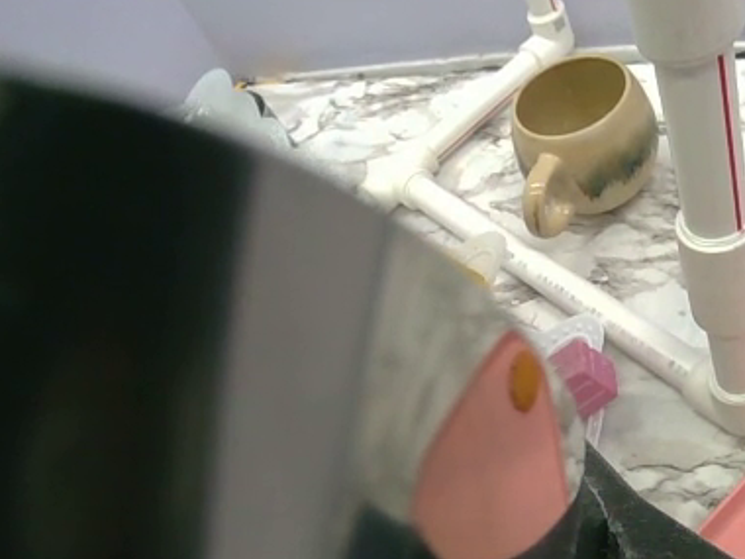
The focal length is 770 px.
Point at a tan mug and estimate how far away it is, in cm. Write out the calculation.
Pixel: (581, 155)
Opposite edges: (573, 57), (596, 212)
Apparent size = √((596 - 573)² + (212 - 57)²) = 157 px
True size ≈ 11.3 cm
Depth = focal length × true size / apparent size = 770 × 11.3 / 157 = 55.4 cm
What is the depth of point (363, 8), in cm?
76.8
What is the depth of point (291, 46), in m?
0.86
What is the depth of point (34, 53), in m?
0.73
